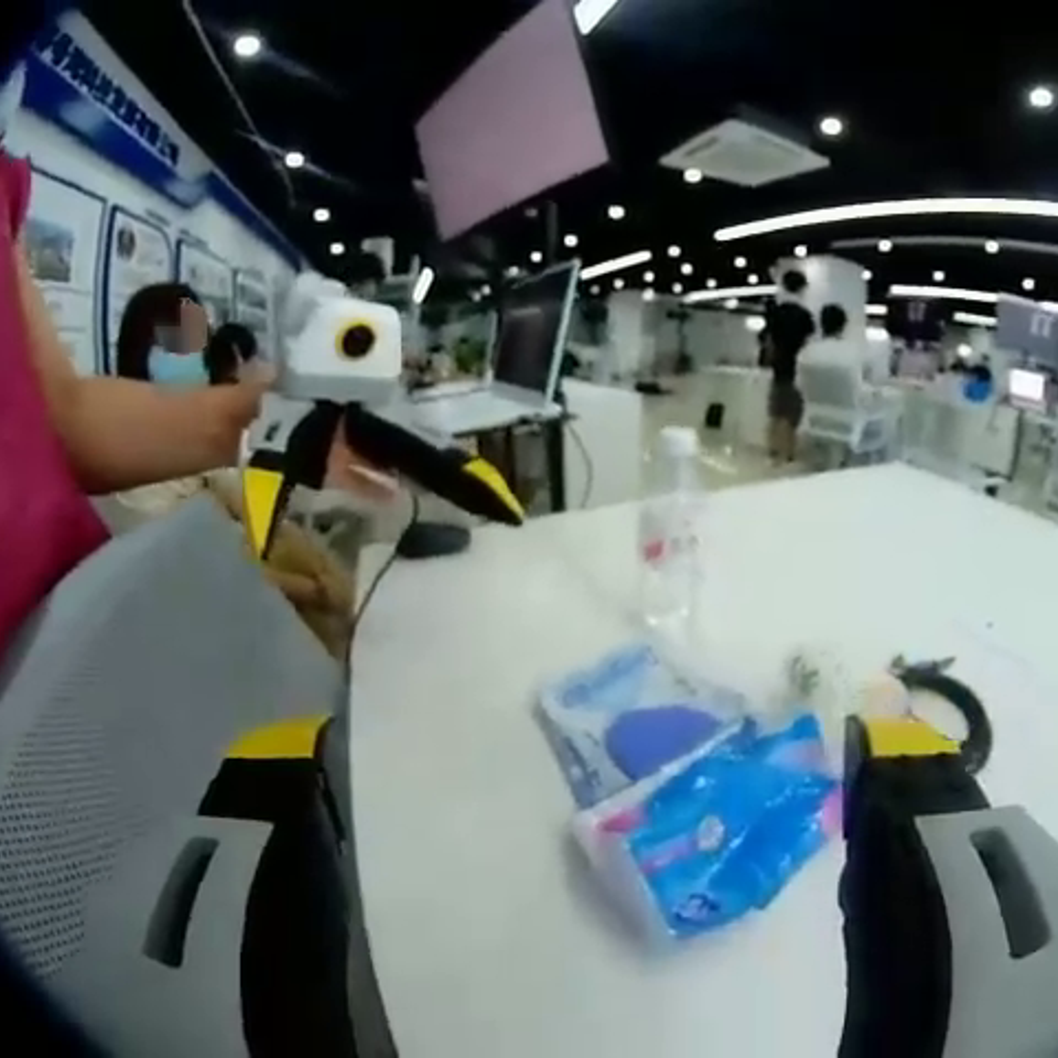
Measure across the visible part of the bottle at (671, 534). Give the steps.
Real size ~ 5.0 cm
Endpoints: (639, 533), (699, 535)
Apparent size = sqrt((699 - 639)**2 + (535 - 533)**2) = 60 px
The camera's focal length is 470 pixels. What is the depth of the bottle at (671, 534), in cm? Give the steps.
Depth = focal length * real size / apparent size = 470 * 5.0 / 60 = 39.2 cm
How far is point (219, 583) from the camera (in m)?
0.241
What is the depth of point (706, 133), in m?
2.191
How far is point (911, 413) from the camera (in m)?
2.639
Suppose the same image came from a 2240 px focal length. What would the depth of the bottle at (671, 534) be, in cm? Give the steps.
Depth = focal length * real size / apparent size = 2240 * 5.0 / 60 = 186.7 cm
